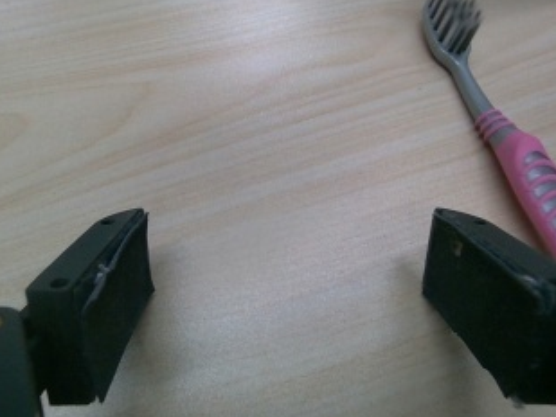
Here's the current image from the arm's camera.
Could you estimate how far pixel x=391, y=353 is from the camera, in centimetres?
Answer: approximately 10.1 cm
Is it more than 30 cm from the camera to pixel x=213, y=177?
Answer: nope
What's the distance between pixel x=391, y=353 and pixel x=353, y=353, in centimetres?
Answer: approximately 1.0 cm
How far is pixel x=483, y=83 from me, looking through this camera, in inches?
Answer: approximately 5.8 in
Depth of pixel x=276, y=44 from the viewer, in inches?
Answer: approximately 5.9 in
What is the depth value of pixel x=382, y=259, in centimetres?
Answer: approximately 11.2 cm
